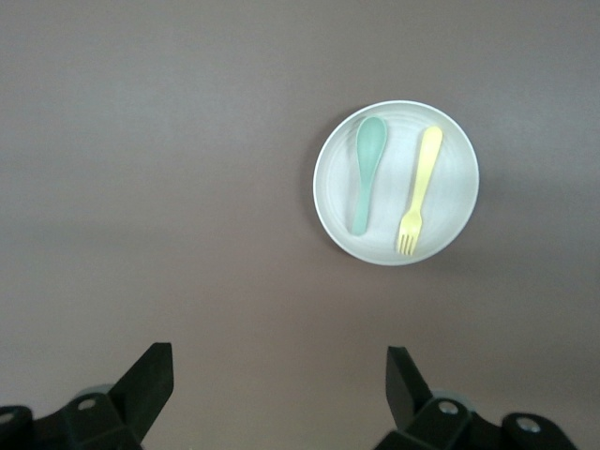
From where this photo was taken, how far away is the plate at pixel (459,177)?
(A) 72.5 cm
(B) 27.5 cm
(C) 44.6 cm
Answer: C
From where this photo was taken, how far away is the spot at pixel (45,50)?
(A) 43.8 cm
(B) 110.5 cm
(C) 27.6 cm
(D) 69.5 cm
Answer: A
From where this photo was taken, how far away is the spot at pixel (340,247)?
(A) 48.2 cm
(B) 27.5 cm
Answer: A
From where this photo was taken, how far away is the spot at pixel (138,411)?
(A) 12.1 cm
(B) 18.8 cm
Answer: A
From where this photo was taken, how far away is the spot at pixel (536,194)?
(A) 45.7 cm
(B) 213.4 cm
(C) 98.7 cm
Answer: A
